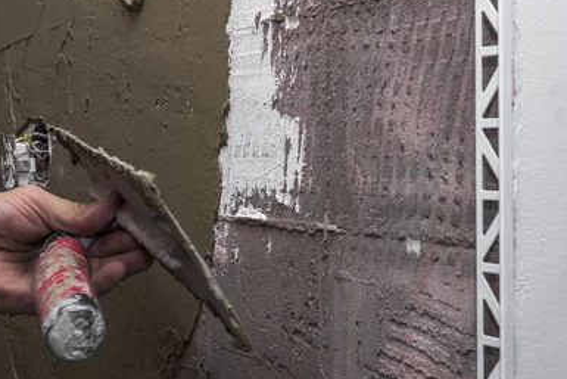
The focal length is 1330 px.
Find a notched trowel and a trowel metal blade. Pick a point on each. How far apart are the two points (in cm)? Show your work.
Notched trowel: pixel (71, 251), depth ≈ 109.2 cm
Trowel metal blade: pixel (155, 226), depth ≈ 107.0 cm
Gap in the image plane ≈ 7.4 cm
Depth gap = 109.2 - 107.0 = 2.2 cm
Distance = sqrt(gap in the image plane^2 + depth gap^2) = sqrt(7.4^2 + 2.2^2) = 7.7 cm
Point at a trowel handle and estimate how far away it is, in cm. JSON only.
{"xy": [67, 298], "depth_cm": 99.8}
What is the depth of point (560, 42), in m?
0.910
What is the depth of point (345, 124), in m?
1.042
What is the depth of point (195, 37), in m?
1.204
